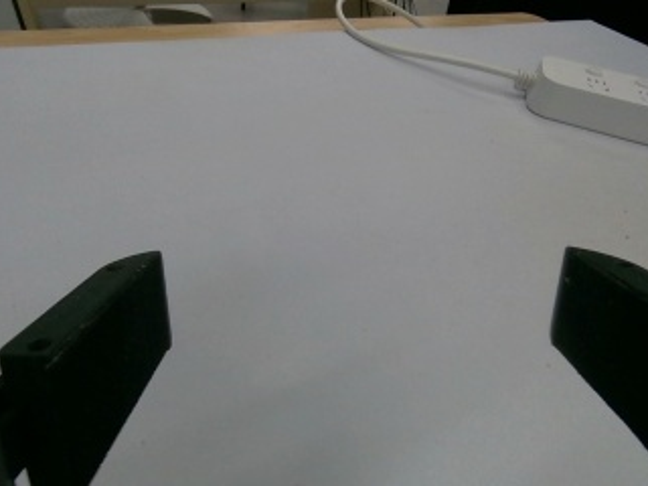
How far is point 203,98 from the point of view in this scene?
0.33 meters

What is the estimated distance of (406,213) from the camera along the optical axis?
0.864 feet

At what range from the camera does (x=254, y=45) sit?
16.38 inches

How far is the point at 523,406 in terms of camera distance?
18.2cm

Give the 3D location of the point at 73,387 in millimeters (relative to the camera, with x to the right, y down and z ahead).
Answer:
(-37, 21, 64)

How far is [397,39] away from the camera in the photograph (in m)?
0.47

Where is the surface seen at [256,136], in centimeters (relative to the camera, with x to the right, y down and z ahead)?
(-4.7, -7.3, 30.3)

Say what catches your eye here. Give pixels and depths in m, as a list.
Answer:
- strip (638, 108): 0.354 m

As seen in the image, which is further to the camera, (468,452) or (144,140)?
(144,140)

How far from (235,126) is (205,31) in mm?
195

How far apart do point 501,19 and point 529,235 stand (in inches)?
19.64

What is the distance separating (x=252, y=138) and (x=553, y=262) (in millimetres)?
203

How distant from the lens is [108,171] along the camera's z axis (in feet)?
0.84

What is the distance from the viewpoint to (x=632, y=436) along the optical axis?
0.586 feet

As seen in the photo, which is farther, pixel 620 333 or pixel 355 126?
pixel 355 126

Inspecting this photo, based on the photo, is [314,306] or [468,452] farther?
[314,306]

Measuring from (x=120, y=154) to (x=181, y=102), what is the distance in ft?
0.25

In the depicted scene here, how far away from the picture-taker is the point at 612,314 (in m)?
0.08
